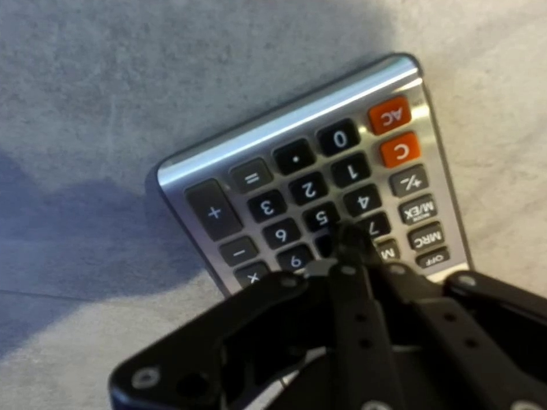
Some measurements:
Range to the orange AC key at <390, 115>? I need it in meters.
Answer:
Looks like 0.147 m.
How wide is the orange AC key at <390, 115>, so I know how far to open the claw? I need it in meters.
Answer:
0.014 m wide.
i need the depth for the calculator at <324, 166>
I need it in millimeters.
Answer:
Its depth is about 155 mm.
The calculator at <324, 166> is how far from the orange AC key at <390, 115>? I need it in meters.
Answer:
About 0.029 m apart.
